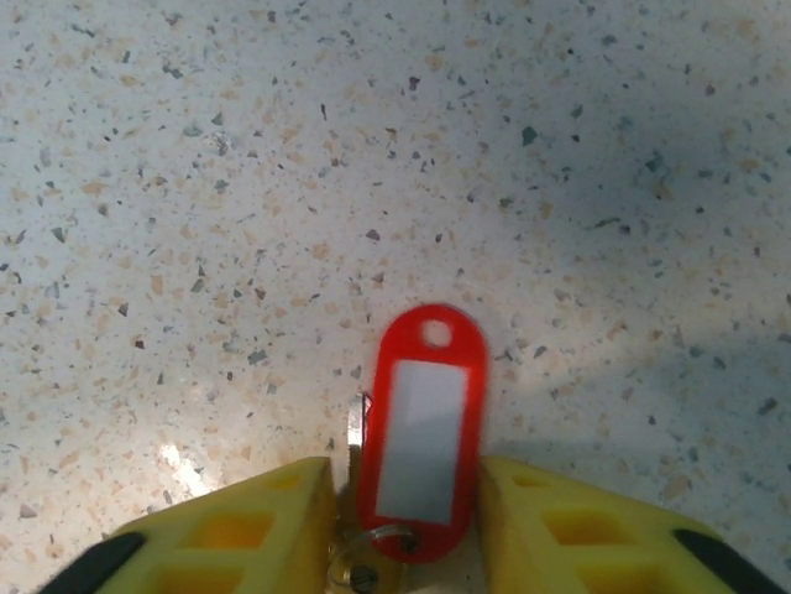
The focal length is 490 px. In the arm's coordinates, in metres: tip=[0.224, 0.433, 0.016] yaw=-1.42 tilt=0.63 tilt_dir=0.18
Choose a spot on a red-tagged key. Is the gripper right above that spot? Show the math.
Red-tagged key: at (420, 427)
Spot straight below the gripper: (404, 481)
Gap right in the image ≈ 0.004 m
Gap up in the image ≈ 0.011 m
Image right, in the arm's axes = (cos(yaw), sin(yaw)) = (cos(-1.42), sin(-1.42)) = (0.150, -0.989)
Image up, in the arm's axes = (-sin(yaw), cos(yaw)) = (0.989, 0.150)
Move = gap right × image right + gap up × image up = 0.004 × (0.150, -0.989) + 0.011 × (0.989, 0.150) = (0.011, -0.002) m
Target = tip + move = (0.224, 0.433) + (0.011, -0.002) = (0.235, 0.431) m
Length of the move = √(0.011² + (-0.002)²) = 0.011 m
Lined up (within 0.02 m)? 0.011 < 0.02, so yes
